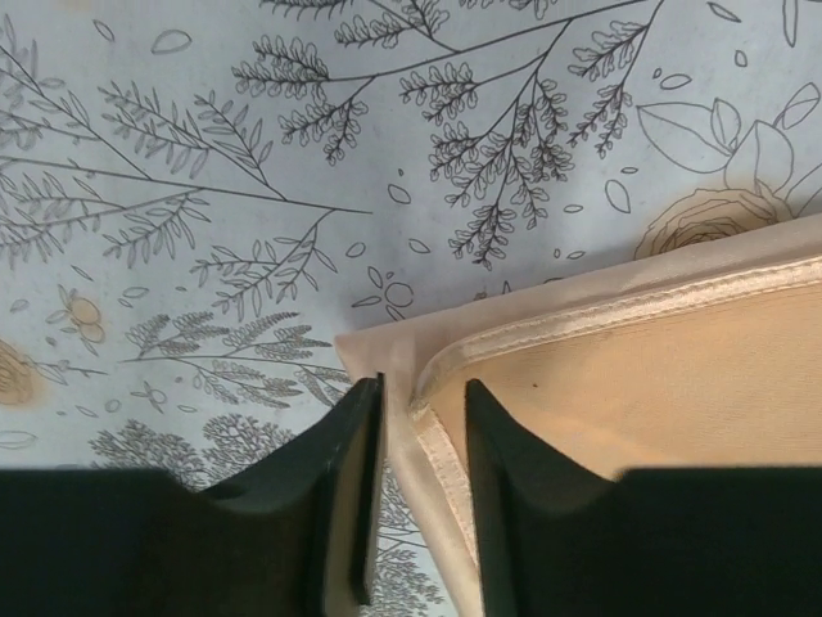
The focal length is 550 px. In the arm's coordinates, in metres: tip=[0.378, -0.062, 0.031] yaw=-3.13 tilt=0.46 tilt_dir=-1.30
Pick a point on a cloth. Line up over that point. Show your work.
Cloth: at (206, 183)
Spot straight below the gripper: (424, 377)
Gap right in the image ≈ -0.063 m
Gap up in the image ≈ 0.049 m
Image right, in the arm's axes = (cos(yaw), sin(yaw)) = (cos(-3.13), sin(-3.13)) = (-1.000, -0.012)
Image up, in the arm's axes = (-sin(yaw), cos(yaw)) = (0.012, -1.000)
Move = gap right × image right + gap up × image up = -0.063 × (-1.000, -0.012) + 0.049 × (0.012, -1.000) = (0.064, -0.048) m
Target = tip + move = (0.378, -0.062) + (0.064, -0.048) = (0.442, -0.110) m
Length of the move = √(0.064² + (-0.048)²) = 0.080 m
Lined up to begin with (within 0.02 m)? 0.080 ≥ 0.02, so no
